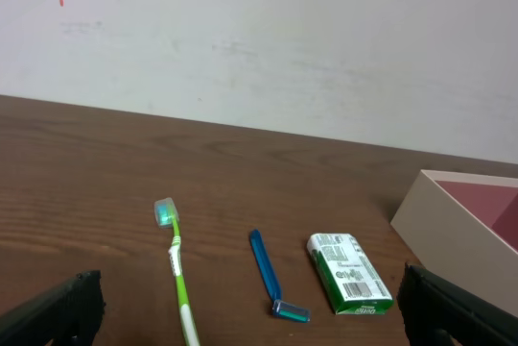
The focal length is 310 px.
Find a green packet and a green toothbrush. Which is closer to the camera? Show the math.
Green packet: at (356, 289), depth ≈ 28.9 cm
Green toothbrush: at (167, 215), depth ≈ 34.5 cm
Depths: 28.9 < 34.5
Answer: green packet
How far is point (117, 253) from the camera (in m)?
0.302
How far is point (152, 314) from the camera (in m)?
0.257
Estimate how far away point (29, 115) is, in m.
0.492
